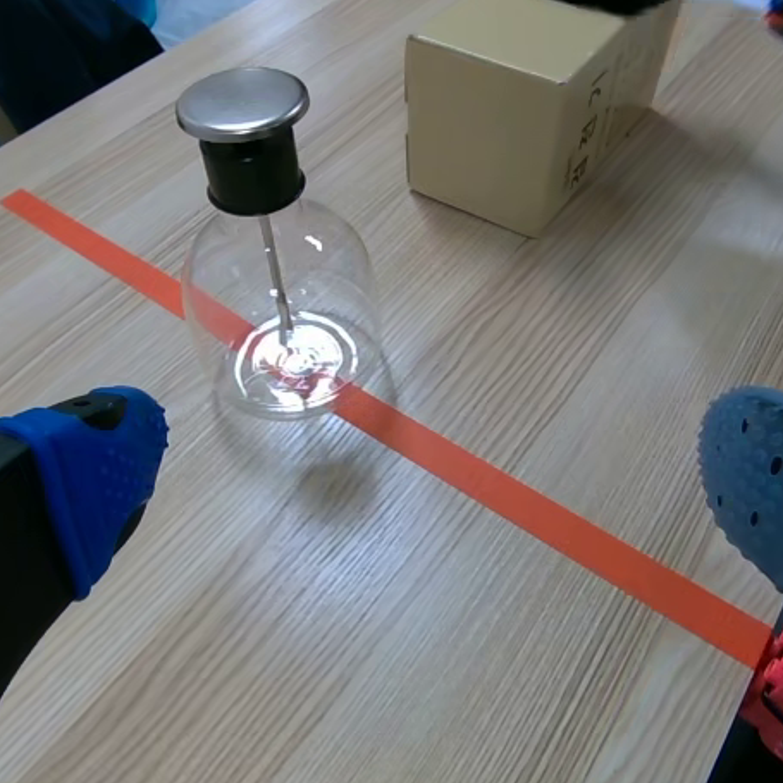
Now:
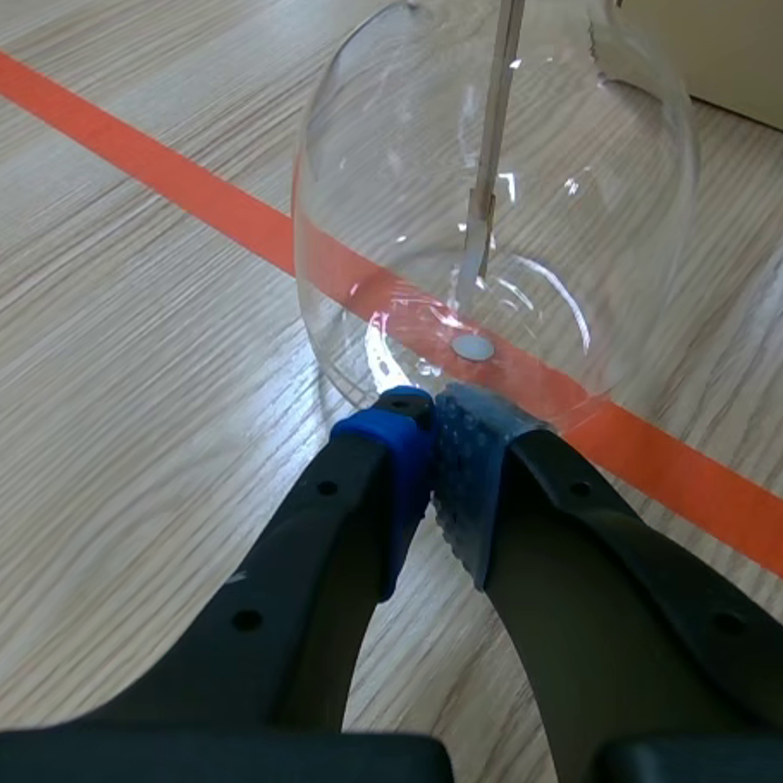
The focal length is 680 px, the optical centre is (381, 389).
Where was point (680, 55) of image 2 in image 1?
[444, 185]
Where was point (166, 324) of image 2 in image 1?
[133, 362]
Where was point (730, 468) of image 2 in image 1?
[424, 425]
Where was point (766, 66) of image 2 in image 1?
[488, 193]
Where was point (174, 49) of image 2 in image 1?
[141, 187]
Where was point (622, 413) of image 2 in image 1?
[373, 399]
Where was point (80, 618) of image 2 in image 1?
hidden
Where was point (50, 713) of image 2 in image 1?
hidden
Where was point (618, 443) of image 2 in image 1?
[368, 414]
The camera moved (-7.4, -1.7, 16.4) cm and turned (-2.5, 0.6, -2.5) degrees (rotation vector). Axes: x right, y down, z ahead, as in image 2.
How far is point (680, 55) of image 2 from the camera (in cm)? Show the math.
Match in image 1: (444, 185)
Lens distortion: small
Without the rotation = (444, 185) rotated by (2.5, -0.6, 2.5) degrees = (447, 155)
Parallax in x = 447 - 680 = -233 px
Pixels from centre = 447 - 381 = 66 px
Depth = (focal length * move right - pixels from centre * move ahead) / parallax = (680 * (-7.4) - 66 * 16.4) / (-233) = (-5032 - 1082.4) / (-233) = -6114.4 / (-233) = 26.2 cm
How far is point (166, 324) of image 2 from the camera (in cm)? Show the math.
Match in image 1: (133, 362)
Lens distortion: small
Without the rotation = (133, 362) rotated by (2.5, -0.6, 2.5) degrees = (126, 321)
Parallax in x = 126 - 166 = -40 px
Pixels from centre = 126 - 381 = -255 px
Depth = (focal length * move right - pixels from centre * move ahead) / parallax = (680 * (-7.4) - (-255) * 16.4) / (-40) = (-5032 - (-4182)) / (-40) = -850 / (-40) = 21.2 cm
